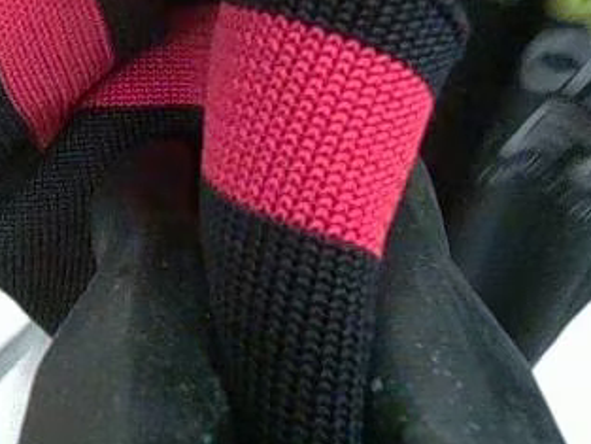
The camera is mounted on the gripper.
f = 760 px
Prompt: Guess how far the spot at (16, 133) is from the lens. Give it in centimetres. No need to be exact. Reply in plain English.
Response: Measured from the camera, the spot at (16, 133) is 9cm away.

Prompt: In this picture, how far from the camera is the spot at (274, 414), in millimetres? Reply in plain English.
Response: The estimated depth of the spot at (274, 414) from the camera is 58mm.

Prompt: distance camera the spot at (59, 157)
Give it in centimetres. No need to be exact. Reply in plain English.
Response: The depth of the spot at (59, 157) is 9cm.

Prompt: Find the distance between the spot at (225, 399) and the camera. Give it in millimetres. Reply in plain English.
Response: The spot at (225, 399) appears at a camera distance of 57mm.

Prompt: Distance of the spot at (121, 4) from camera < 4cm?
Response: nope

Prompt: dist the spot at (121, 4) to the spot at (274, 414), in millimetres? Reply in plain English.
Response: From the spot at (121, 4) to the spot at (274, 414) it is 49mm.

